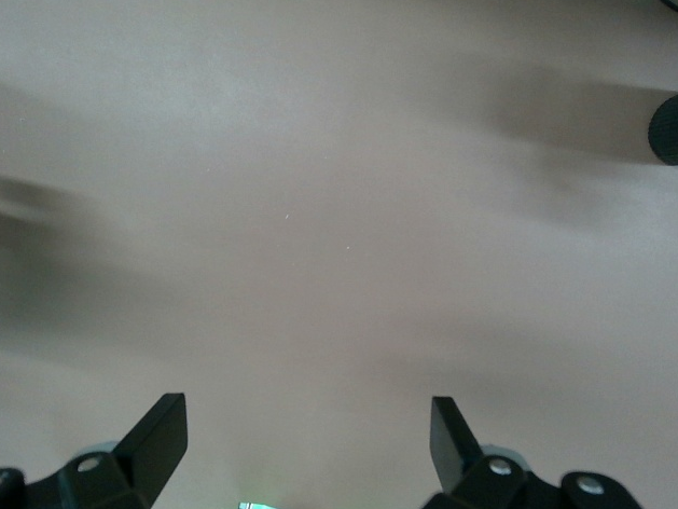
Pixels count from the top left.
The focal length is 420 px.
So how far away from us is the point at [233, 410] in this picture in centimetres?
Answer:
66.3 cm
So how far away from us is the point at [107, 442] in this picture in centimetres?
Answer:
68.6 cm
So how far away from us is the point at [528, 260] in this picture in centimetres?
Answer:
59.9 cm
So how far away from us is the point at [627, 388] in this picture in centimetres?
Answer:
62.2 cm
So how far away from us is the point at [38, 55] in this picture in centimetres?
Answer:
58.7 cm
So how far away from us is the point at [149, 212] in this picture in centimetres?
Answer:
61.7 cm
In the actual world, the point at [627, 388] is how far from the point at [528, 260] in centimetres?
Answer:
25.4 cm
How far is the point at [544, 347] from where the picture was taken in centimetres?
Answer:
61.9 cm
